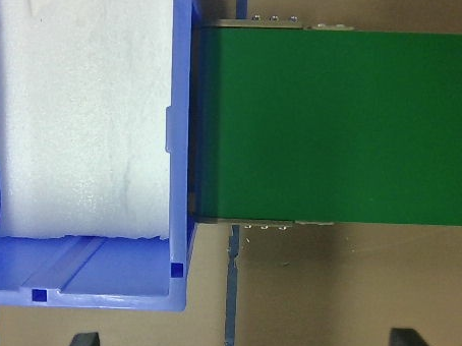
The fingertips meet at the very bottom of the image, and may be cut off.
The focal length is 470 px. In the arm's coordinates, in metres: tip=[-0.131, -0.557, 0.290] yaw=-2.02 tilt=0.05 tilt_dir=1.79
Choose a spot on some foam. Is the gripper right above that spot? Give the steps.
Foam: at (80, 8)
Where the gripper would land: (230, 208)
Error right in the picture ≈ -0.125 m
Error up in the picture ≈ 0.162 m
Picture right, in the arm's axes = (cos(yaw), sin(yaw)) = (cos(-2.02), sin(-2.02)) = (-0.434, -0.901)
Picture up, in the arm's axes = (-sin(yaw), cos(yaw)) = (0.901, -0.434)
Move = error right × picture right + error up × picture up = -0.125 × (-0.434, -0.901) + 0.162 × (0.901, -0.434) = (0.200, 0.042) m
New position = tip + move = (-0.131, -0.557) + (0.200, 0.042) = (0.069, -0.515) m
Length of the move = √(0.200² + 0.042²) = 0.204 m
Lined up (within 0.02 m)? 0.204 ≥ 0.02, so no
